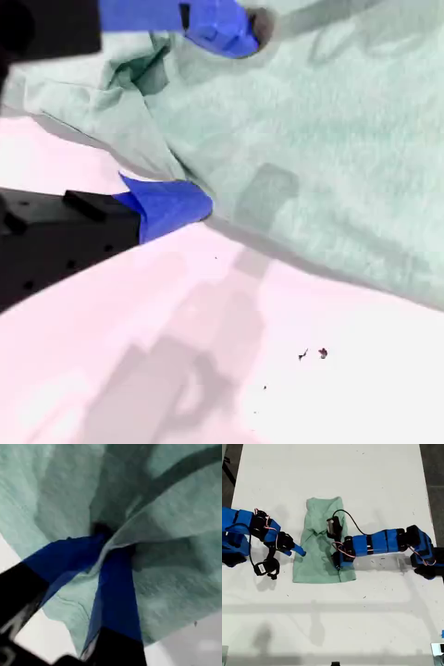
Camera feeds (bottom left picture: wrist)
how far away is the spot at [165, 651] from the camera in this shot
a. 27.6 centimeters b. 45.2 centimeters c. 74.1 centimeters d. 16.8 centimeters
d

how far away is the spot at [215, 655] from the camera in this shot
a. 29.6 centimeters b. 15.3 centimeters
b

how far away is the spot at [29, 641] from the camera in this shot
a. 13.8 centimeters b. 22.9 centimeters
b

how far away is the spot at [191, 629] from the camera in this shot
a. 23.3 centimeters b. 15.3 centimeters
b

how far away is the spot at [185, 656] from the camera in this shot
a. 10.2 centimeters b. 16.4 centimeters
b

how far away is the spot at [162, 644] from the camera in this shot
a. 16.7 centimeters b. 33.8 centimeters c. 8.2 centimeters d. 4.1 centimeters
a

